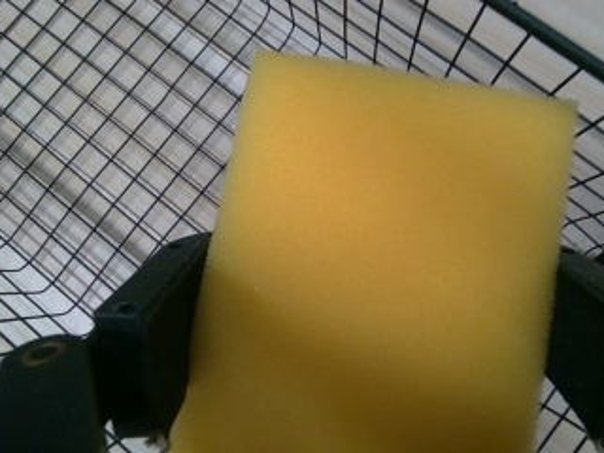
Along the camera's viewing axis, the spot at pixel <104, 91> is 17.6 centimeters out.
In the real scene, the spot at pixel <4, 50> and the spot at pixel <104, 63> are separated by 4.6 centimeters, point to point.
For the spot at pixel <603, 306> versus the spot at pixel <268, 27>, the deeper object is the spot at pixel <268, 27>.
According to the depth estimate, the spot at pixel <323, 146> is 8.1 centimeters from the camera.
